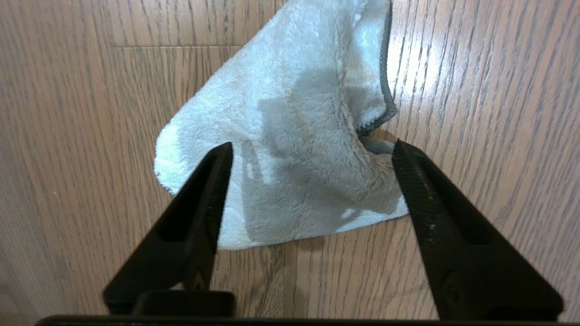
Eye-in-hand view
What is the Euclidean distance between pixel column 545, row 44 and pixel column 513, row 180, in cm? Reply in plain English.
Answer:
A straight line from pixel column 545, row 44 to pixel column 513, row 180 would be 8.9 cm long.
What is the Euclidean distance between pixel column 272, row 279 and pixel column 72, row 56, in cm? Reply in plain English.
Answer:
A straight line from pixel column 272, row 279 to pixel column 72, row 56 would be 24.2 cm long.
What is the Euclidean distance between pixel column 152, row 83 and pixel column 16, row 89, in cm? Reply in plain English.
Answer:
A straight line from pixel column 152, row 83 to pixel column 16, row 89 would be 12.3 cm long.
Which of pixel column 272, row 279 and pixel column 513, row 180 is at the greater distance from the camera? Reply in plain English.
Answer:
In this photo, of pixel column 272, row 279 and pixel column 513, row 180, the more distant one is pixel column 272, row 279.
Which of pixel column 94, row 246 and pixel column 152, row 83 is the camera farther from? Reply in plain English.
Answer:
Of pixel column 94, row 246 and pixel column 152, row 83, the camera is farther from pixel column 94, row 246.
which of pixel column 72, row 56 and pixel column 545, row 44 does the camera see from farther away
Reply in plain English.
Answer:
Of the pair pixel column 72, row 56 and pixel column 545, row 44, the one farther out is pixel column 72, row 56.
